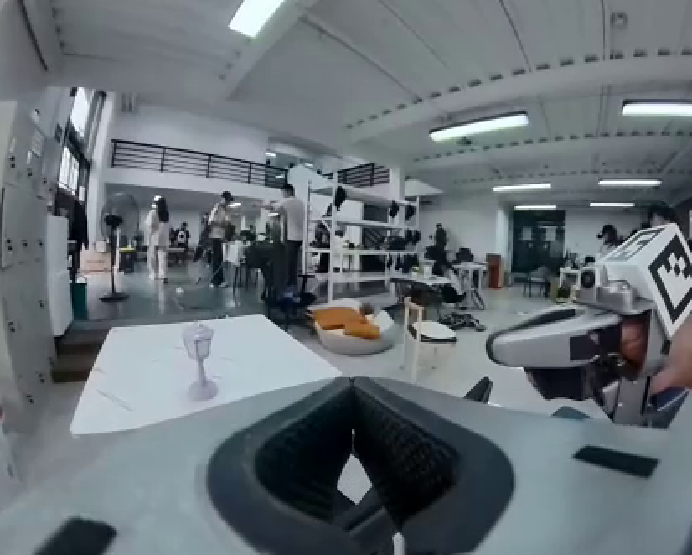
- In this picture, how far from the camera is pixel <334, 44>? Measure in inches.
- About 66.8 inches from the camera.
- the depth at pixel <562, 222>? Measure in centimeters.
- About 446.8 centimeters.
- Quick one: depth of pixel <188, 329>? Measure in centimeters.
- Its depth is about 54.7 centimeters.
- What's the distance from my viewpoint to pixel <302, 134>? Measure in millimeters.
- 3146 millimeters or so.
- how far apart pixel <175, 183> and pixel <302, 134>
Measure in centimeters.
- 276.9 centimeters or so.
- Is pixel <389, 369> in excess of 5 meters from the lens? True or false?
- False
